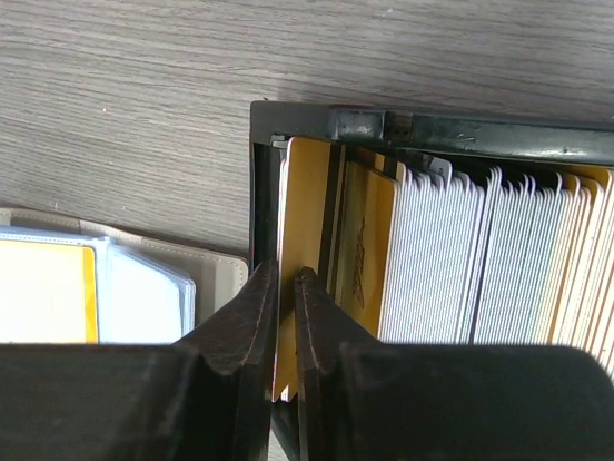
Tell me the distance from the viewpoint to the surface at <214, 55>.
=> 18.9 centimetres
Tell me the distance from the viewpoint to the surface at <485, 189>.
=> 11.7 centimetres
Tell me the distance from the viewpoint to the surface at <15, 13>.
=> 20.6 centimetres
Tell me the distance from the viewpoint to the surface at <165, 337>.
=> 21.0 centimetres
Tell me the distance from the viewpoint to the surface at <118, 311>.
=> 21.8 centimetres
Tell me the distance from the viewpoint to the surface at <223, 85>.
=> 19.1 centimetres
